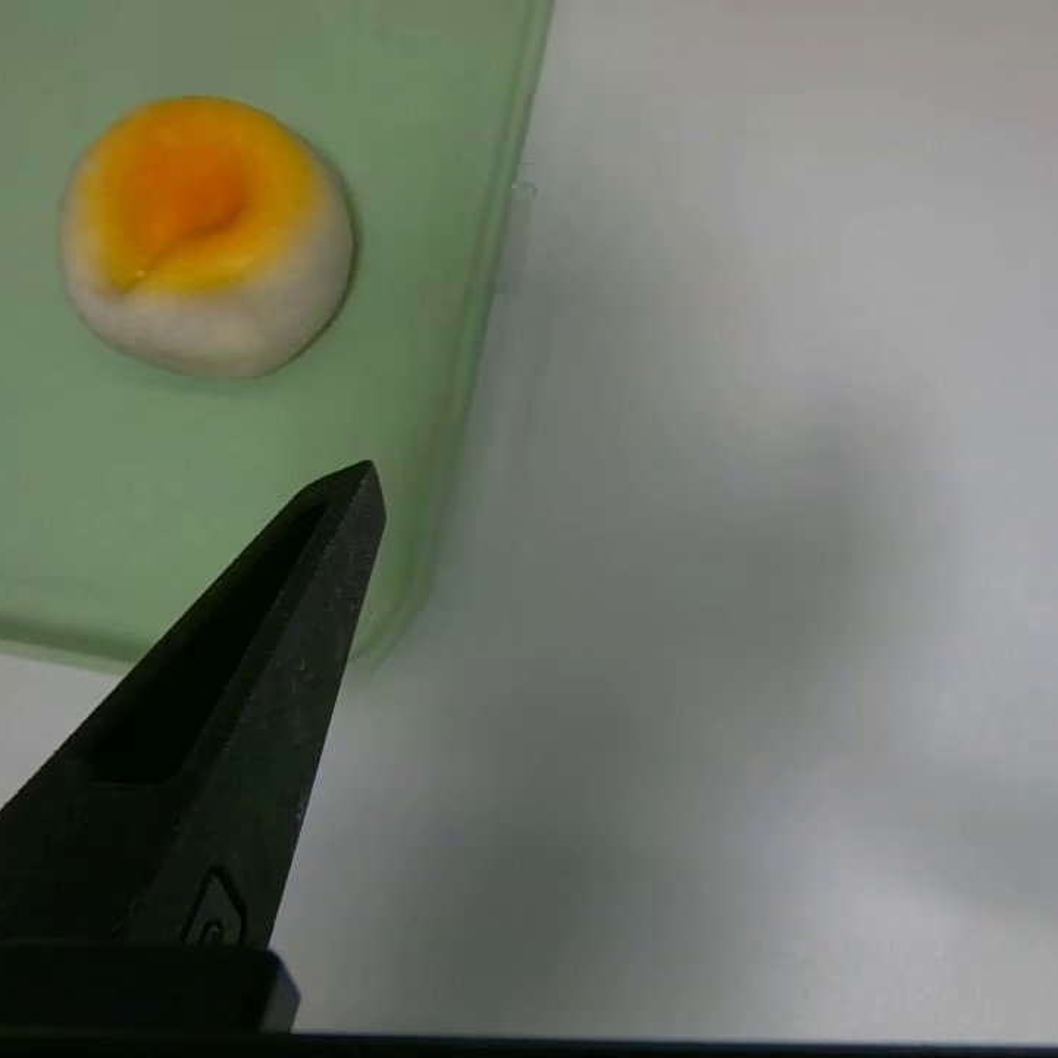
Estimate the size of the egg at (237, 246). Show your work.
Actual size ≈ 6.5 cm
Edges: (67, 189), (345, 282)
Size in the image = √((345 - 67)² + (282 - 189)²) = 293 px
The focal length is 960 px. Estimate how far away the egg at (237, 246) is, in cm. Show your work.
Distance = focal length · actual size / size in the image = 960 · 6.5 / 293 = 21.3 cm
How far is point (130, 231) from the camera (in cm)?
21.5
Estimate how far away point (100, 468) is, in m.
0.242
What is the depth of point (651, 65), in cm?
25.0
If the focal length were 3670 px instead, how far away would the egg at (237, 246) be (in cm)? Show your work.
Distance = focal length · actual size / size in the image = 3670 · 6.5 / 293 = 81.4 cm
